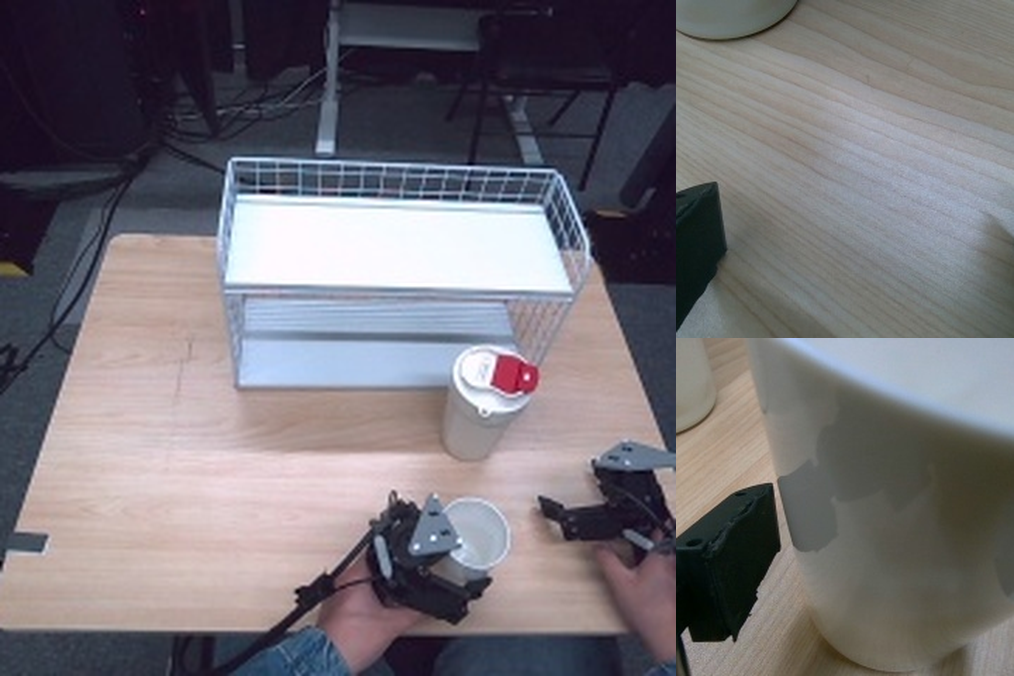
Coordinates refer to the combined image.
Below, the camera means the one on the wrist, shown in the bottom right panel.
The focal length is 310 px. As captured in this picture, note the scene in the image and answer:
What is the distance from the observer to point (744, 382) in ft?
0.677

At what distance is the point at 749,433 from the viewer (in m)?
0.176

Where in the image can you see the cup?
(946, 513)

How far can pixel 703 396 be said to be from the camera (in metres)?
0.172

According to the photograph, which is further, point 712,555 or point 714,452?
point 714,452

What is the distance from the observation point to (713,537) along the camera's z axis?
67mm

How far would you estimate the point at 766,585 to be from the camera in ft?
0.399

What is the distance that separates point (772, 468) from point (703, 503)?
0.036m

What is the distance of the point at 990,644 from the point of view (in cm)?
10.9

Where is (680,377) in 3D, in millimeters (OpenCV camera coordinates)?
(-77, -61, 154)

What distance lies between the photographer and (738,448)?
0.550 ft

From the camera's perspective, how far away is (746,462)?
16.1 cm

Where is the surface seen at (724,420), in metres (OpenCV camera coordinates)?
(-0.068, -0.049, 0.181)

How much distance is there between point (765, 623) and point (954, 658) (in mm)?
69

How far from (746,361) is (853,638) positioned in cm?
20.9

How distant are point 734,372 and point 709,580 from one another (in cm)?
18.7

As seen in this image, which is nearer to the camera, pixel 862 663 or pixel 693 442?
pixel 862 663

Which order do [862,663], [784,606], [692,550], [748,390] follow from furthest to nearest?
1. [748,390]
2. [784,606]
3. [862,663]
4. [692,550]
